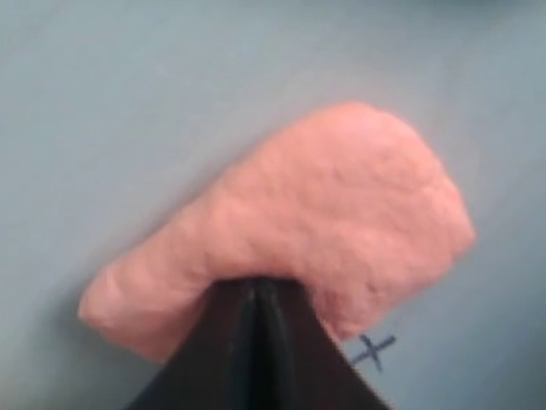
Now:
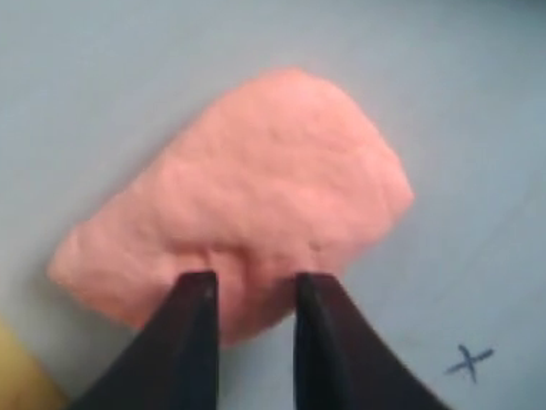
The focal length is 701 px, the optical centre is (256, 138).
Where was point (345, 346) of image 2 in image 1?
on the gripper
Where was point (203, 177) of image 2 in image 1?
moved
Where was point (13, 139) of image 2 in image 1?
out of view
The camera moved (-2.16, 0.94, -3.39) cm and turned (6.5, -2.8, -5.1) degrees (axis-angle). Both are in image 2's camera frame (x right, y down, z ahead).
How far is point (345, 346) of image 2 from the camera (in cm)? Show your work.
In image 1: it moves with the camera, so can't triangulate
Depth by eye ≈ 9.1 cm
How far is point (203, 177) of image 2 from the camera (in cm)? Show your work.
In image 1: it moved, so can't triangulate
Depth by eye ≈ 11.8 cm
